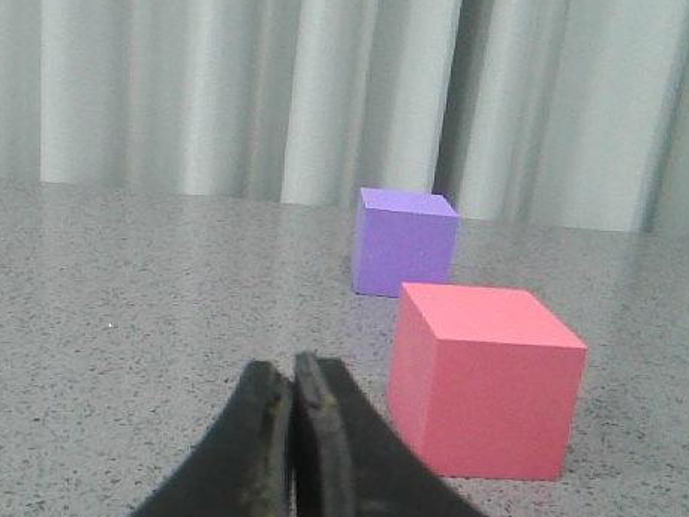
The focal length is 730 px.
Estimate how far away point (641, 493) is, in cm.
30.0
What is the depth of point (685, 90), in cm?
72.8
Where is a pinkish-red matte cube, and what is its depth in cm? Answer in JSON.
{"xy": [487, 364], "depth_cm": 28.4}
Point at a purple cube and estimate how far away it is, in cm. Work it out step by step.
Position in the image: (406, 230)
Edges: (355, 239), (452, 249)
Size in the image = sqrt((452 - 355)^2 + (249 - 239)^2) = 98 px
Actual size ≈ 6.4 cm
Depth = focal length * actual size / size in the image = 730 * 6.4 / 98 = 47.7 cm
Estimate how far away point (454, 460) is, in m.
0.297
